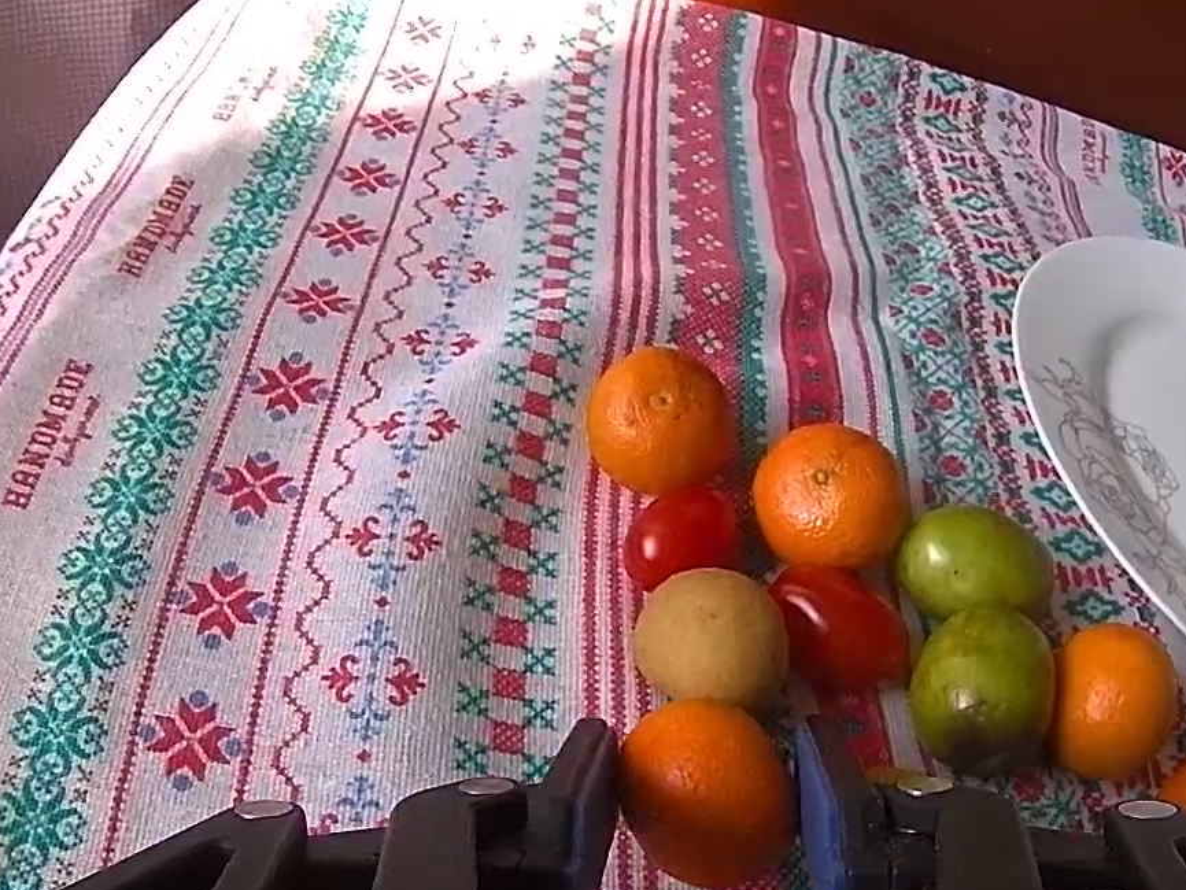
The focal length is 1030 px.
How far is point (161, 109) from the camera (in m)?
0.262
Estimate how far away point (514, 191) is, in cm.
28.1
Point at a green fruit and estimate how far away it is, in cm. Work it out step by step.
Location: (983, 684)
Endpoints: (909, 690), (1052, 690)
Size in pixels = 1052 - 909 = 143 px
Actual size ≈ 2.8 cm
Depth = focal length × actual size / size in pixels = 1030 × 2.8 / 143 = 20.2 cm
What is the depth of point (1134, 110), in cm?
40.3
